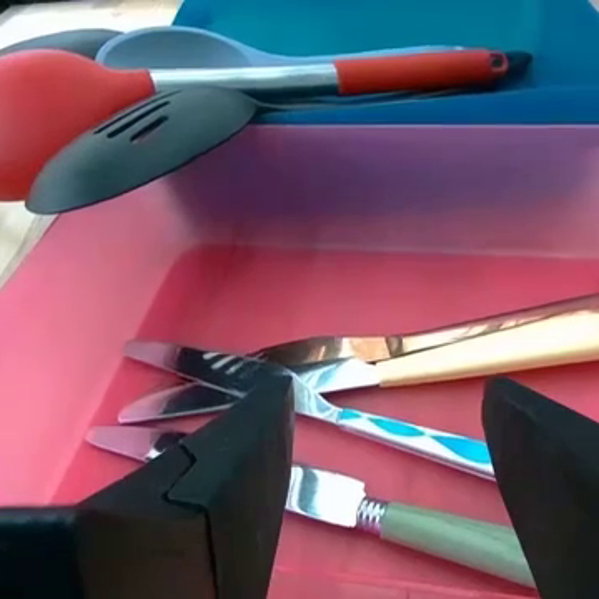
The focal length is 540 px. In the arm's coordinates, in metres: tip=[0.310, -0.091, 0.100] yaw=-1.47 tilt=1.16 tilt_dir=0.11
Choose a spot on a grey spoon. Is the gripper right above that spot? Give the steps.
Grey spoon: pixel (178, 47)
Spot straight below the gripper: (380, 577)
Gap right in the image ≈ -0.092 m
Gap up in the image ≈ 0.220 m
Image right, in the arm's axes = (cos(yaw), sin(yaw)) = (cos(-1.47), sin(-1.47)) = (0.101, -0.995)
Image up, in the arm's axes = (-sin(yaw), cos(yaw)) = (0.995, 0.101)
Move = gap right × image right + gap up × image up = -0.092 × (0.101, -0.995) + 0.220 × (0.995, 0.101) = (0.210, 0.114) m
Goal = tip + move = (0.310, -0.091) + (0.210, 0.114) = (0.520, 0.023) m
Distance to move = √(0.210² + 0.114²) = 0.239 m
Lined up (within 0.02 m)? 0.239 ≥ 0.02, so no
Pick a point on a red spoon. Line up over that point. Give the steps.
Red spoon: pixel (20, 108)
Spot straight below the gripper: (380, 577)
Gap right in the image ≈ -0.156 m
Gap up in the image ≈ 0.171 m
Image right, in the arm's axes = (cos(yaw), sin(yaw)) = (cos(-1.47), sin(-1.47)) = (0.101, -0.995)
Image up, in the arm's axes = (-sin(yaw), cos(yaw)) = (0.995, 0.101)
Move = gap right × image right + gap up × image up = -0.156 × (0.101, -0.995) + 0.171 × (0.995, 0.101) = (0.154, 0.172) m
Goal = tip + move = (0.310, -0.091) + (0.154, 0.172) = (0.464, 0.081) m
Distance to move = √(0.154² + 0.172²) = 0.231 m
Lined up to begin with (within 0.02 m)? 0.231 ≥ 0.02, so no
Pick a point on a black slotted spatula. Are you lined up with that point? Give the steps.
Black slotted spatula: pixel (143, 142)
Spot straight below the gripper: (380, 577)
Gap right in the image ≈ -0.087 m
Gap up in the image ≈ 0.130 m
Image right, in the arm's axes = (cos(yaw), sin(yaw)) = (cos(-1.47), sin(-1.47)) = (0.101, -0.995)
Image up, in the arm's axes = (-sin(yaw), cos(yaw)) = (0.995, 0.101)
Move = gap right × image right + gap up × image up = -0.087 × (0.101, -0.995) + 0.130 × (0.995, 0.101) = (0.121, 0.100) m
Goal = tip + move = (0.310, -0.091) + (0.121, 0.100) = (0.431, 0.009) m
Distance to move = √(0.121² + 0.100²) = 0.157 m
Lined up (within 0.02 m)? 0.157 ≥ 0.02, so no
